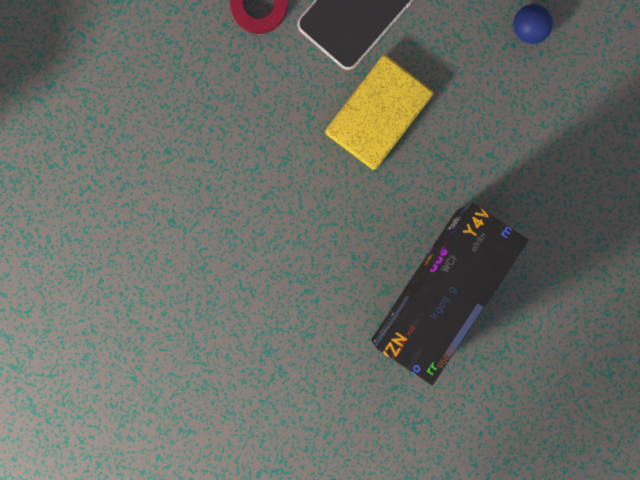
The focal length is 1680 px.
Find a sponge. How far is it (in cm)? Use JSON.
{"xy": [379, 112], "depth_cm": 167.6}
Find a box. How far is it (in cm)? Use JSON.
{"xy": [448, 292], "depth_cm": 151.2}
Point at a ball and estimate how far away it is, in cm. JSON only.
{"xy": [532, 24], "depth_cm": 166.5}
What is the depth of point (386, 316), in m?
1.692
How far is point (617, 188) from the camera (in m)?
1.702
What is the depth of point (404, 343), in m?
1.511
